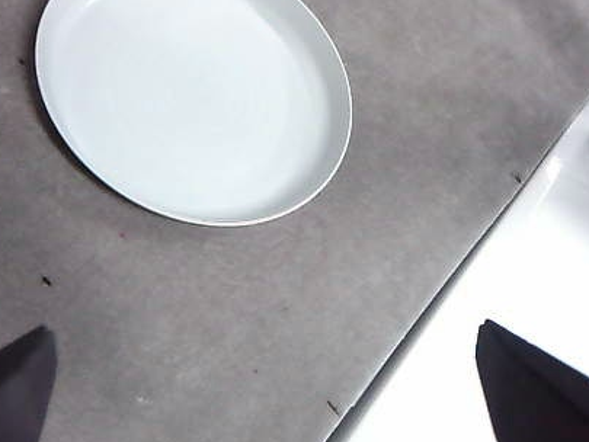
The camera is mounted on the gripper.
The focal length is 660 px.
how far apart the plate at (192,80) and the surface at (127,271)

12.3 centimeters.

